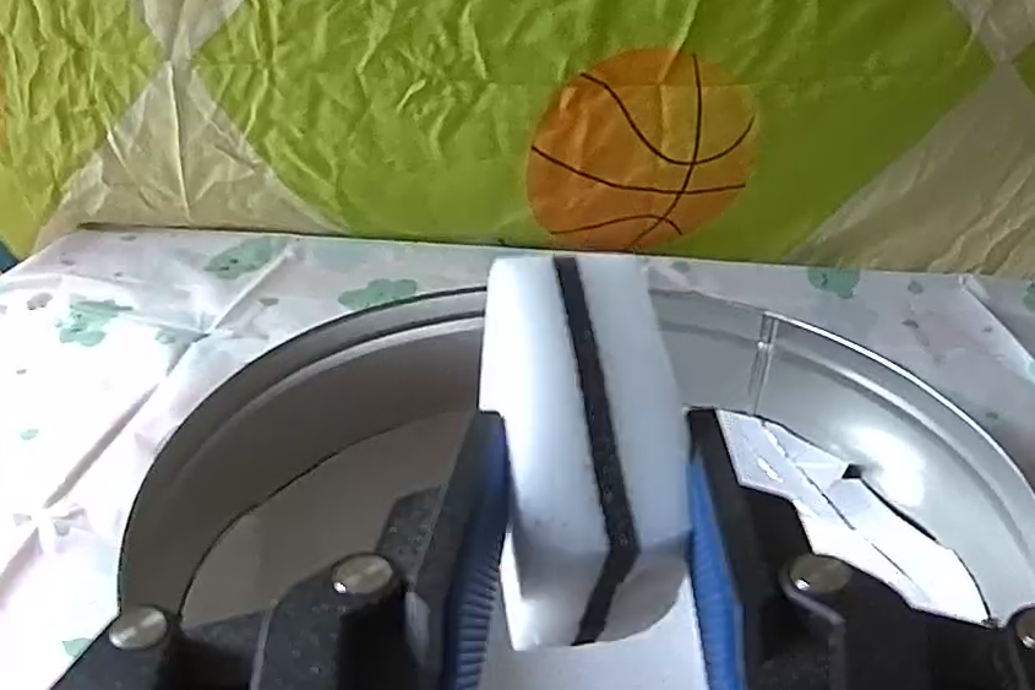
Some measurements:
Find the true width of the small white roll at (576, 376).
Roughly 2.6 centimetres.
